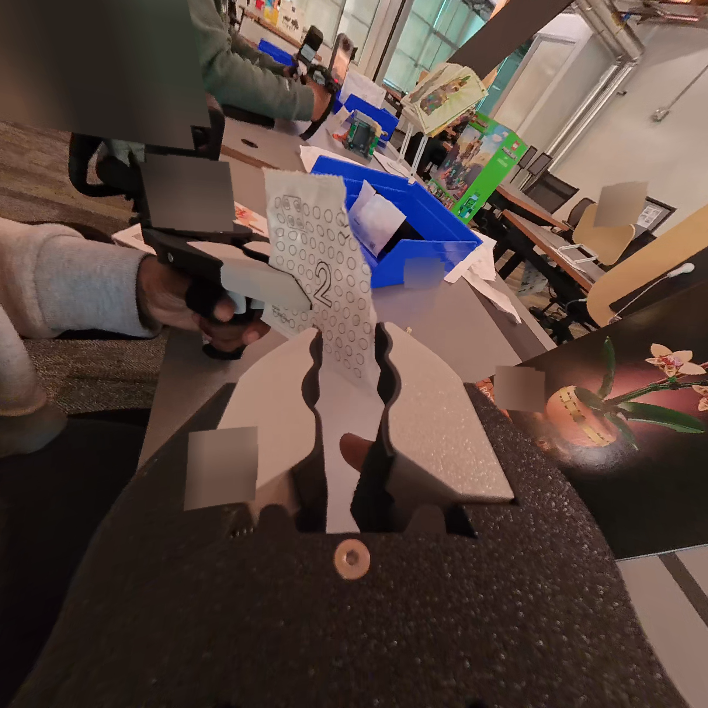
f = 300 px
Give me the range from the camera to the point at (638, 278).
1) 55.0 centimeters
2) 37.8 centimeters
2)
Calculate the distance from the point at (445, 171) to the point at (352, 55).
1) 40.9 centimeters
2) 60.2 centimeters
1)
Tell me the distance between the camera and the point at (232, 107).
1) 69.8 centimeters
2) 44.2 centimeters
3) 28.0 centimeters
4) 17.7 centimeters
1)
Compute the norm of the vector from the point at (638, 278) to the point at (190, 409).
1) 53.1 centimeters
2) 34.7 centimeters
1)
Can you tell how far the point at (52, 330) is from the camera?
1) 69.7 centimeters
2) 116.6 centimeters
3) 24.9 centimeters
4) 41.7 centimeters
3)
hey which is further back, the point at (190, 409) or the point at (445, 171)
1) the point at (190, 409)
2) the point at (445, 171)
2)
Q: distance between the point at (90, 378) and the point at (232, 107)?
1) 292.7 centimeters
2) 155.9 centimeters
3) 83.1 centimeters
3)
